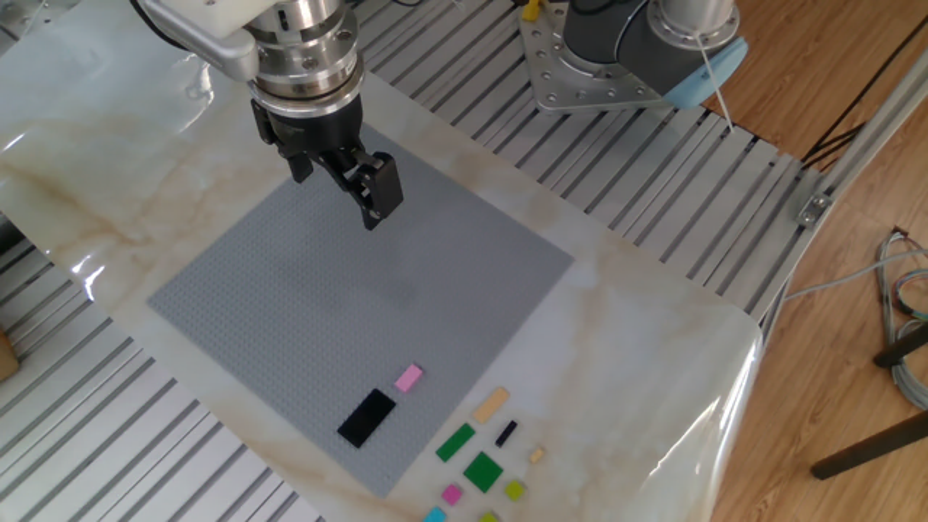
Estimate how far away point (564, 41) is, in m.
1.02
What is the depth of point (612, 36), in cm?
92.1
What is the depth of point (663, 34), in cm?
83.7
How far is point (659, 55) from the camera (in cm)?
86.6
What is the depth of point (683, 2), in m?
0.79
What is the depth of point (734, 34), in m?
0.83
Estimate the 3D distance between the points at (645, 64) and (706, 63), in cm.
8.3
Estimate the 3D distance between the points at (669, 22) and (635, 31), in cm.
7.3
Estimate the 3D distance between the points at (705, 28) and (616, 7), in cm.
14.2
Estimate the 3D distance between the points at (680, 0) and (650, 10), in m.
0.07
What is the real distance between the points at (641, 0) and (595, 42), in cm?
9.1
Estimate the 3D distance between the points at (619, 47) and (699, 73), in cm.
12.3
